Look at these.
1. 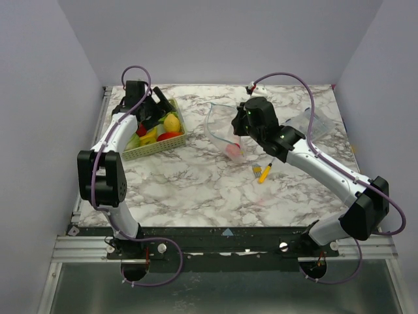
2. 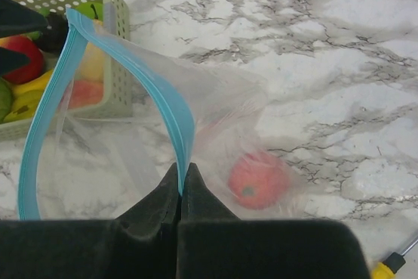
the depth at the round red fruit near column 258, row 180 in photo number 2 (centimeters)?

~36.1 cm

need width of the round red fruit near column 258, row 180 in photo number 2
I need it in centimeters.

~7.3 cm

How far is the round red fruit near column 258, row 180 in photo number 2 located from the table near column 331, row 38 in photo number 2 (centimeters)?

~20.7 cm

